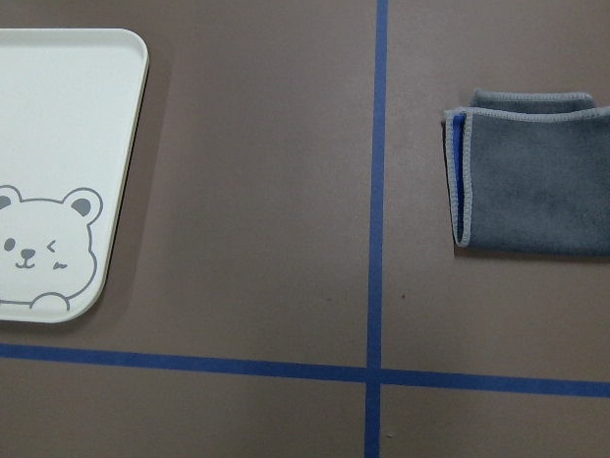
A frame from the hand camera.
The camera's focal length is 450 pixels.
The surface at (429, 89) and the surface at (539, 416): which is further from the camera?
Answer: The surface at (429, 89).
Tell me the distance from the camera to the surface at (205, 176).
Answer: Approximately 37 cm.
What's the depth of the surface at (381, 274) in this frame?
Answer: Approximately 34 cm.
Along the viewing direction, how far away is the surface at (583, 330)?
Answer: Approximately 32 cm.
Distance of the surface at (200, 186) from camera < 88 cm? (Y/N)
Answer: Y.
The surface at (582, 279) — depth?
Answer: Approximately 33 cm.
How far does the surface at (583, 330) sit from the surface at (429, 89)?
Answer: Approximately 22 cm.
